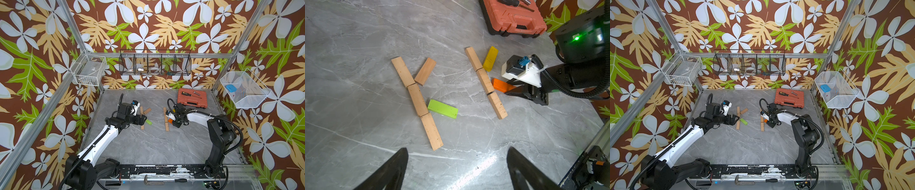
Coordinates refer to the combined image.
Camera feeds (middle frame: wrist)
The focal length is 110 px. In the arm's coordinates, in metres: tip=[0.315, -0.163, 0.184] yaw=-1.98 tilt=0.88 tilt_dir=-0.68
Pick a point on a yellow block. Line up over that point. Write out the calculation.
Yellow block: pixel (490, 58)
Spot straight below the gripper: (435, 144)
Offset right in the picture ≈ 0.166 m
Offset up in the picture ≈ 0.244 m
Picture right, in the arm's axes = (cos(yaw), sin(yaw)) = (cos(-1.98), sin(-1.98)) = (-0.398, -0.917)
Picture up, in the arm's axes = (-sin(yaw), cos(yaw)) = (0.917, -0.398)
Move = offset right * picture right + offset up * picture up = 0.166 * (-0.398, -0.917) + 0.244 * (0.917, -0.398) = (0.158, -0.249) m
New position = tip + move = (0.315, -0.163) + (0.158, -0.249) = (0.473, -0.412) m
Distance to move = sqrt(0.158^2 + (-0.249)^2) = 0.295 m
Lined up already (within 0.02 m)? 0.295 >= 0.02, so no
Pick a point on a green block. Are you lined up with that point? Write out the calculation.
Green block: pixel (442, 108)
Spot straight below the gripper: (435, 144)
Offset right in the picture ≈ 0.013 m
Offset up in the picture ≈ 0.076 m
Picture right, in the arm's axes = (cos(yaw), sin(yaw)) = (cos(-1.98), sin(-1.98)) = (-0.398, -0.917)
Picture up, in the arm's axes = (-sin(yaw), cos(yaw)) = (0.917, -0.398)
Move = offset right * picture right + offset up * picture up = 0.013 * (-0.398, -0.917) + 0.076 * (0.917, -0.398) = (0.065, -0.042) m
New position = tip + move = (0.315, -0.163) + (0.065, -0.042) = (0.380, -0.205) m
Distance to move = sqrt(0.065^2 + (-0.042)^2) = 0.077 m
Lined up (within 0.02 m)? 0.077 >= 0.02, so no
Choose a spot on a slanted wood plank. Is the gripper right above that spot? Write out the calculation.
Slanted wood plank: pixel (425, 72)
Spot straight below the gripper: (435, 144)
Offset right in the picture ≈ -0.037 m
Offset up in the picture ≈ 0.163 m
Picture right, in the arm's axes = (cos(yaw), sin(yaw)) = (cos(-1.98), sin(-1.98)) = (-0.398, -0.917)
Picture up, in the arm's axes = (-sin(yaw), cos(yaw)) = (0.917, -0.398)
Move = offset right * picture right + offset up * picture up = -0.037 * (-0.398, -0.917) + 0.163 * (0.917, -0.398) = (0.164, -0.031) m
New position = tip + move = (0.315, -0.163) + (0.164, -0.031) = (0.479, -0.194) m
Distance to move = sqrt(0.164^2 + (-0.031)^2) = 0.167 m
Lined up (within 0.02 m)? 0.167 >= 0.02, so no
